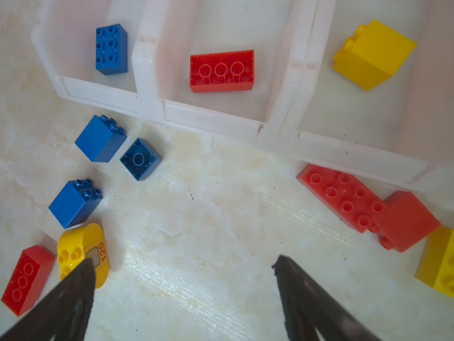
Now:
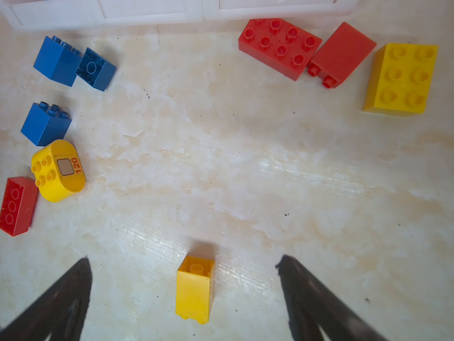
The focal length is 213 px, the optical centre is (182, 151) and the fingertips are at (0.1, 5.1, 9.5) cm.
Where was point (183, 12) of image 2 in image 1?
[251, 142]
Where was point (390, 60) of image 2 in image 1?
out of view
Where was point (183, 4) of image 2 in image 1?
[254, 137]
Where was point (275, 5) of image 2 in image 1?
[349, 166]
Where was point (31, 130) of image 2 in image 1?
[61, 210]
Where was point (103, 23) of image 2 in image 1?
[161, 122]
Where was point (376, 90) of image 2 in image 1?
[438, 272]
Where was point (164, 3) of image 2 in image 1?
[234, 129]
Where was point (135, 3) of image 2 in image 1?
[202, 119]
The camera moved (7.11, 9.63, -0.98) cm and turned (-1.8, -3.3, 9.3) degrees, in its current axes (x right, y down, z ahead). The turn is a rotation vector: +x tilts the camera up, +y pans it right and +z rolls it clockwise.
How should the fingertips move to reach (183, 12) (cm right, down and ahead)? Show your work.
Match in image 1: (251, 142)
Lens distortion: small, but non-square pixels can throw off triangulation
Estimated depth ~ 19.9 cm
Right of the camera ~ 0.0 cm
Down from the camera ~ -12.1 cm
Offset = (right, down, depth) - fingertips = (0.0, -12.1, 19.9) - (0.1, 5.1, 9.5) = (-0.1, -17.2, 10.4) cm
Between the fingers? no
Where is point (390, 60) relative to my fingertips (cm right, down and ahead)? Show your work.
Match in image 1: out of view, so can't triangulate
Estimated depth ~ 16.8 cm
Right of the camera ~ 16.4 cm
Down from the camera ~ -6.7 cm
Offset = (right, down, depth) - fingertips = (16.4, -6.7, 16.8) - (0.1, 5.1, 9.5) = (16.3, -11.8, 7.3) cm
Between the fingers? no
